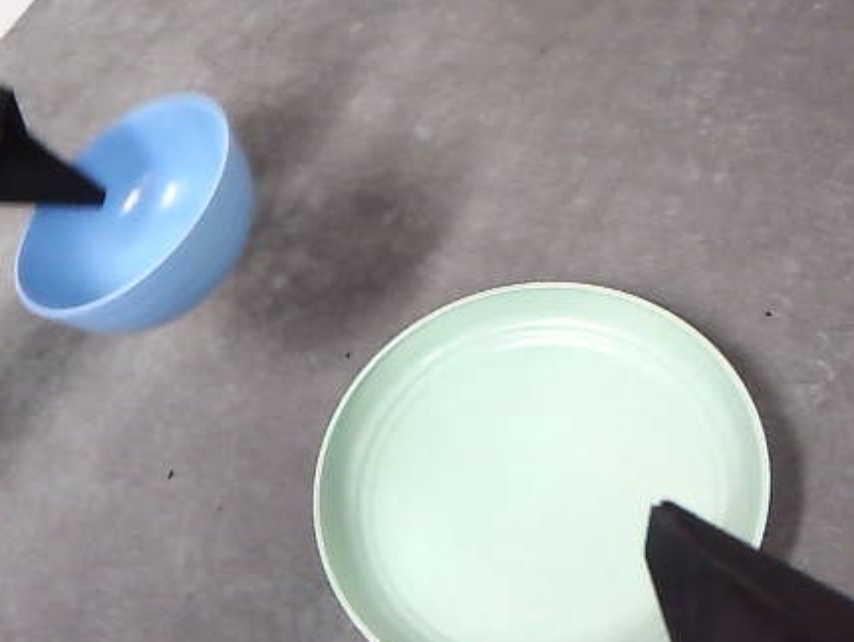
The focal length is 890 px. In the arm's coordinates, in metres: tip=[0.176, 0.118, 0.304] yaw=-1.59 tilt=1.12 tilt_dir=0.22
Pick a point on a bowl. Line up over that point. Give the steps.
Bowl: pixel (143, 221)
Spot straight below the gripper: below the image
Gap right in the image ≈ -0.196 m
Gap up in the image ≈ 0.312 m
Image right, in the arm's axes = (cos(yaw), sin(yaw)) = (cos(-1.59), sin(-1.59)) = (-0.019, -1.000)
Image up, in the arm's axes = (-sin(yaw), cos(yaw)) = (1.000, -0.019)
Move = gap right × image right + gap up × image up = -0.196 × (-0.019, -1.000) + 0.312 × (1.000, -0.019) = (0.316, 0.190) m
Goal = tip + move = (0.176, 0.118) + (0.316, 0.190) = (0.492, 0.308) m
Distance to move = √(0.316² + 0.190²) = 0.369 m
Lined up before moving (within 0.02 m)? 0.369 ≥ 0.02, so no
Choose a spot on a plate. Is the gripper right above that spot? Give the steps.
Plate: pixel (543, 489)
Spot straight below the gripper: below the image
Gap right in the image ≈ -0.015 m
Gap up in the image ≈ 0.145 m
Image right, in the arm's axes = (cos(yaw), sin(yaw)) = (cos(-1.59), sin(-1.59)) = (-0.019, -1.000)
Image up, in the arm's axes = (-sin(yaw), cos(yaw)) = (1.000, -0.019)
Move = gap right × image right + gap up × image up = -0.015 × (-0.019, -1.000) + 0.145 × (1.000, -0.019) = (0.145, 0.012) m
Goal = tip + move = (0.176, 0.118) + (0.145, 0.012) = (0.321, 0.130) m
Distance to move = √(0.145² + 0.012²) = 0.145 m
Lined up (within 0.02 m)? 0.145 ≥ 0.02, so no
